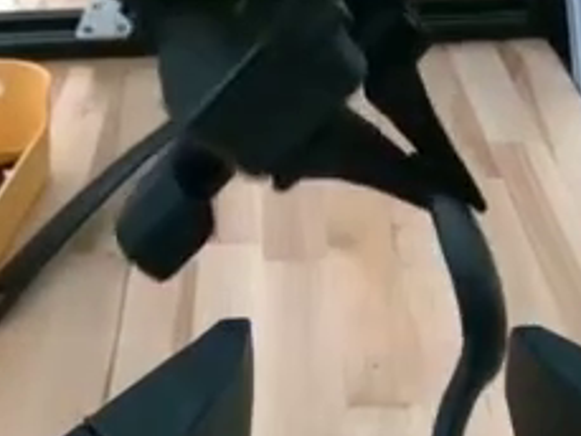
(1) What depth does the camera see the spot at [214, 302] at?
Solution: 53.1 cm
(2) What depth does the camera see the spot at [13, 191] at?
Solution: 55.3 cm
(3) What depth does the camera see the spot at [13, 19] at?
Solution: 81.6 cm
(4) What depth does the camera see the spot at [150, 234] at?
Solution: 29.9 cm
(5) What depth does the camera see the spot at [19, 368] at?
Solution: 48.8 cm
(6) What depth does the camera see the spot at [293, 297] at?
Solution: 53.4 cm
